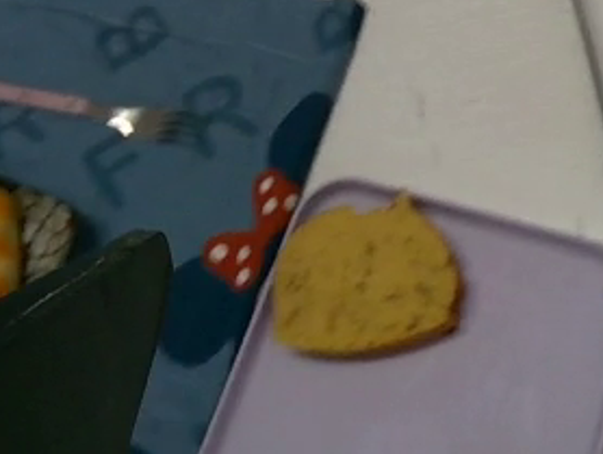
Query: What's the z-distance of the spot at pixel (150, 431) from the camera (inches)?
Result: Around 21.8in
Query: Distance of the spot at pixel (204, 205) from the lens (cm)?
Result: Around 58.5cm
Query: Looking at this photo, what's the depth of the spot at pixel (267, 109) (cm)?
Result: Around 58.5cm
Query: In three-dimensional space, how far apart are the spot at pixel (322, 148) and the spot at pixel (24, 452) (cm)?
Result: Around 46.6cm
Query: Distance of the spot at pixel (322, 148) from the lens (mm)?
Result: Around 564mm
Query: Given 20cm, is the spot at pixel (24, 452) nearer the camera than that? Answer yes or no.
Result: Yes
